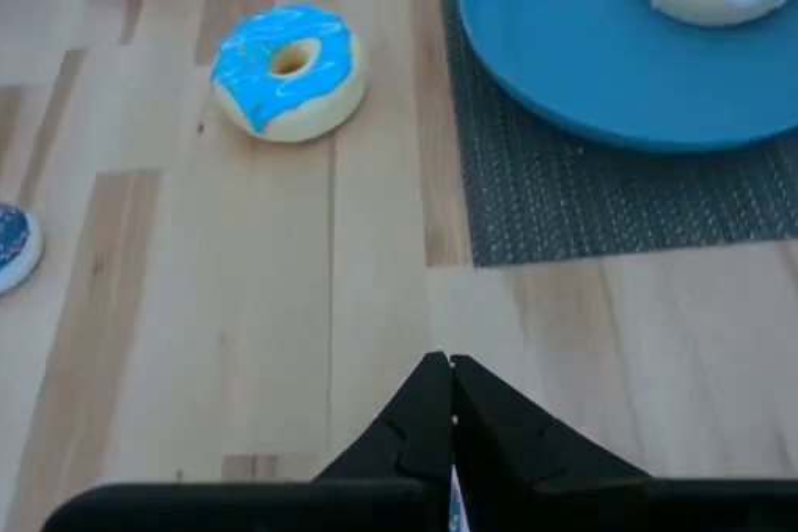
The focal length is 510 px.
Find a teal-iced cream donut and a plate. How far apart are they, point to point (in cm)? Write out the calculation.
Teal-iced cream donut: at (288, 77), depth: about 25.3 cm
Plate: at (657, 85), depth: about 25.9 cm
Offset across the image: about 18.7 cm
Depth offset = 25.9 - 25.3 = 0.6 cm
Distance = sqrt(offset across the image^2 + depth offset^2) = sqrt(18.7^2 + 0.6^2) = 18.7 cm
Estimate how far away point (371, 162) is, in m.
0.263
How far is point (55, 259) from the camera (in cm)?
25.7
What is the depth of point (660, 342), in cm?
21.1
